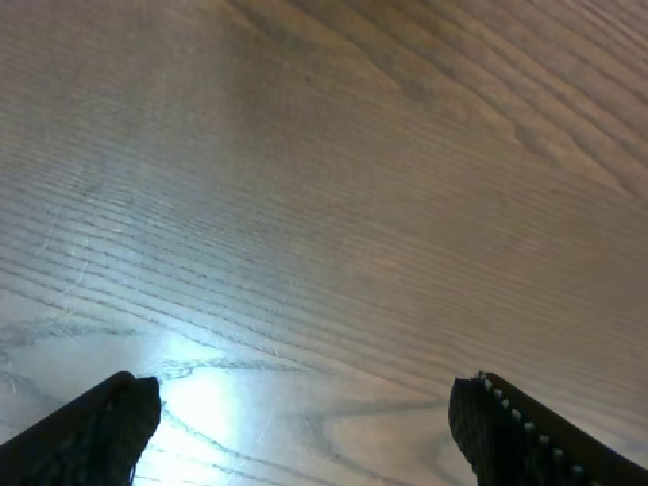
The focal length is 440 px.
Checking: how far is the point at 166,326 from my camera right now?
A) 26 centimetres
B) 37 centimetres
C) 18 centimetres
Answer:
A) 26 centimetres
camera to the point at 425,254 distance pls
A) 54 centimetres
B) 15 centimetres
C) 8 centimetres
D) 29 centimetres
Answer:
D) 29 centimetres
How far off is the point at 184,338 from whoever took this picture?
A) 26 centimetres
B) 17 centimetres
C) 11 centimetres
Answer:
A) 26 centimetres
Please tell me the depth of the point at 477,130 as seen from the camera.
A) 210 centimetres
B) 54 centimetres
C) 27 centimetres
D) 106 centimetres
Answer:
C) 27 centimetres
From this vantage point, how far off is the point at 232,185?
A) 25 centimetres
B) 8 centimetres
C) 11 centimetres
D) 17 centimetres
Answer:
A) 25 centimetres
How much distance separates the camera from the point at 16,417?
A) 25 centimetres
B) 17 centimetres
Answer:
A) 25 centimetres
